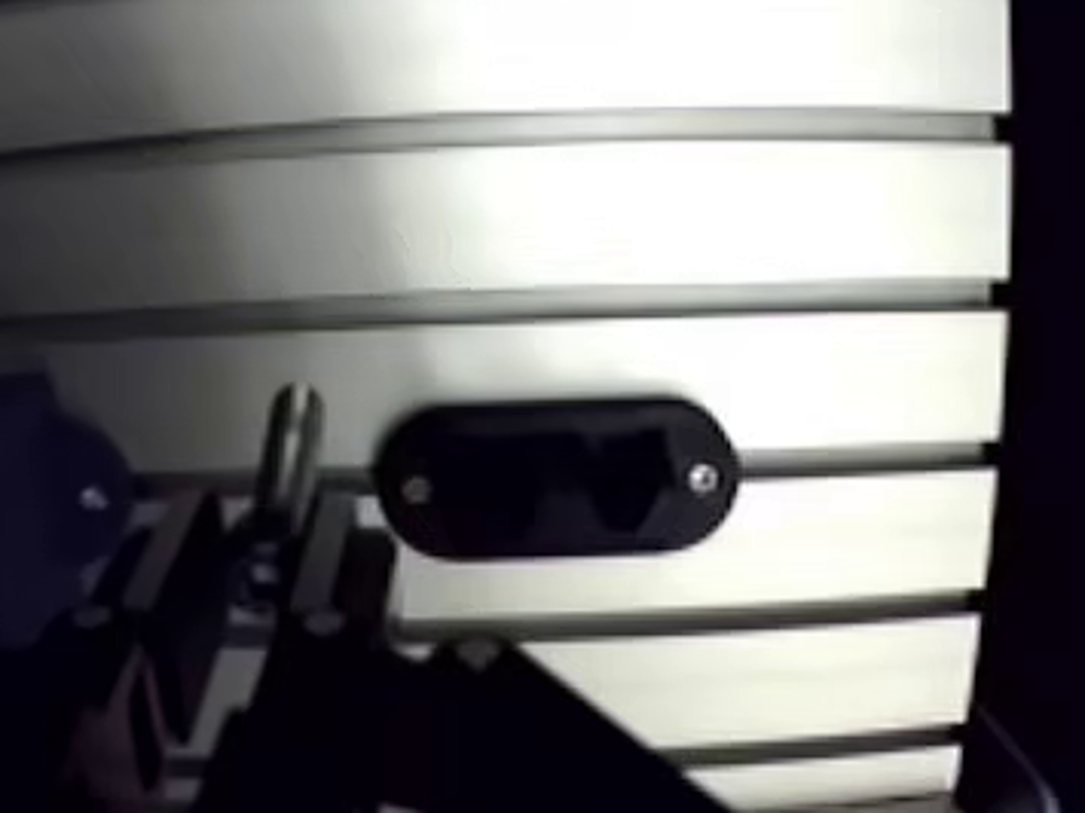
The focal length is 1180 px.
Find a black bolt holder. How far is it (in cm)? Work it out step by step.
Position in the image: (554, 478)
Edge pixels: (374, 485), (740, 472)
Size in the image = √((740 − 374)² + (485 − 472)²) = 366 px
Actual size ≈ 10.4 cm
Distance from the camera = focal length × actual size ÷ size in the image = 1180 × 10.4 ÷ 366 = 33.5 cm
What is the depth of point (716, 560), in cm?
35.0
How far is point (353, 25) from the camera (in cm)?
30.9
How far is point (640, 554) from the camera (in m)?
0.33
